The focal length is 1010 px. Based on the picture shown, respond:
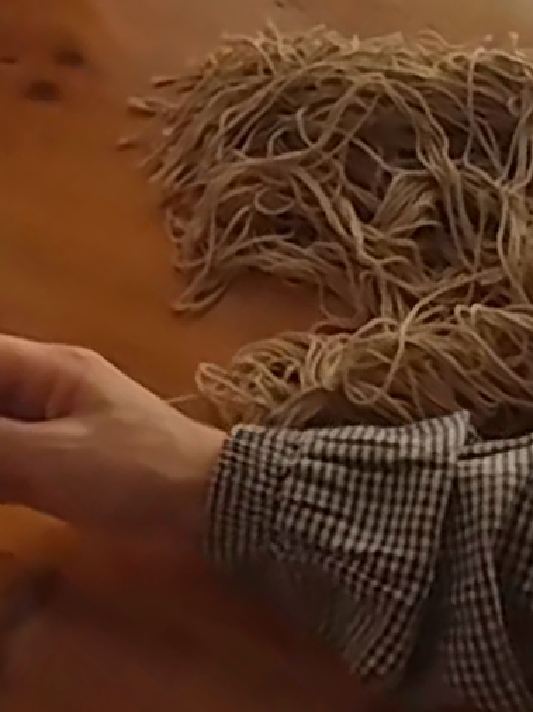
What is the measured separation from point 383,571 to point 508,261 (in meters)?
0.171

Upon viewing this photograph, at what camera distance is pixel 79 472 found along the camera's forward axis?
372mm

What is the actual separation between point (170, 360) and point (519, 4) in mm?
354

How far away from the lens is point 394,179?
0.494m

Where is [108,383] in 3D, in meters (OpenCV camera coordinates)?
(-0.059, 0.010, 0.389)

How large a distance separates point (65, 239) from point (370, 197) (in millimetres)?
164

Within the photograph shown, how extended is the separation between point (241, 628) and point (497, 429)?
0.431 ft

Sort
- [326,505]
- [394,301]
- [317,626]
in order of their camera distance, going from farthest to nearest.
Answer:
[394,301], [317,626], [326,505]

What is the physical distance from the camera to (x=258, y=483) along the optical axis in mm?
368

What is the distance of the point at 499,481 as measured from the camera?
1.130 ft

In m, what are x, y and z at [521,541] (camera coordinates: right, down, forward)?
(0.086, 0.062, 0.347)

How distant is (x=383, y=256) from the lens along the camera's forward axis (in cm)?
47.7

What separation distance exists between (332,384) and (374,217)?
10.6 centimetres

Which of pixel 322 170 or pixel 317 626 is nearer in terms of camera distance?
pixel 317 626

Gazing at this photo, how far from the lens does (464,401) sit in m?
0.427

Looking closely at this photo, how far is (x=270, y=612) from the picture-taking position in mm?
402

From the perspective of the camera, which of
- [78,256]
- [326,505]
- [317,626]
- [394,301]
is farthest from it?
[78,256]

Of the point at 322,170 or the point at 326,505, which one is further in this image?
the point at 322,170

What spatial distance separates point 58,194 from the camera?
0.564 meters

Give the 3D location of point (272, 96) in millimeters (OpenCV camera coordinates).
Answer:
(3, -141, 540)

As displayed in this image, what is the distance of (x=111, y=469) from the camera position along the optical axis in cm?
37.2

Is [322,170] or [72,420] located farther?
[322,170]

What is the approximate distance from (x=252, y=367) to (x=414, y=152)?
0.152 m
